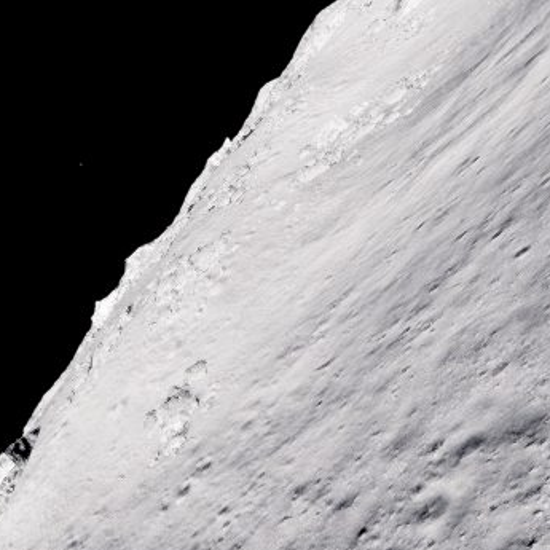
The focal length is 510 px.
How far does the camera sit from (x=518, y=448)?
8.73 m

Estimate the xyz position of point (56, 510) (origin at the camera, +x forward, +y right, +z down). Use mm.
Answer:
(26216, -11629, 12485)

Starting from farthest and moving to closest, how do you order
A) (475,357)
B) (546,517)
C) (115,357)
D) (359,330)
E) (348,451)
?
(115,357), (359,330), (348,451), (475,357), (546,517)

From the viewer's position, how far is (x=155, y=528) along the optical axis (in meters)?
17.9

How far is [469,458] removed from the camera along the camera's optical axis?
9.39 m

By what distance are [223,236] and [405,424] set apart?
23692 mm

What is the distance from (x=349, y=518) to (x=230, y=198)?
3188cm

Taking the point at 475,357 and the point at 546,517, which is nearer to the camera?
the point at 546,517

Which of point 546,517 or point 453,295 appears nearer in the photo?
point 546,517

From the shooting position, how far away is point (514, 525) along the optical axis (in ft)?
25.8

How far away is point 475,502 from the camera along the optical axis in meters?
8.63

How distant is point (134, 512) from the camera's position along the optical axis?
20.1 meters

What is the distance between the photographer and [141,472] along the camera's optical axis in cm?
2227

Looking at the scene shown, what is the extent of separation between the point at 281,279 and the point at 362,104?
55.1 ft

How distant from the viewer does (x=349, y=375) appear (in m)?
15.1

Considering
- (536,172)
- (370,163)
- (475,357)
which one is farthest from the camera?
(370,163)

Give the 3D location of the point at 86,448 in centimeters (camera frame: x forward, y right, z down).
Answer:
(2884, -1100, 1007)

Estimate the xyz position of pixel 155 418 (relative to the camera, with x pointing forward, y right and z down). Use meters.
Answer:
(24.65, -5.92, 6.94)

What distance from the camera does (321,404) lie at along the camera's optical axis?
1524cm

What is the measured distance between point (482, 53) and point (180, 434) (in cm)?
2389

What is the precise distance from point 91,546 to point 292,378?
1136cm

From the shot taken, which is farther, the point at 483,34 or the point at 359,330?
the point at 483,34

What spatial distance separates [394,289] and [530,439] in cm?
821
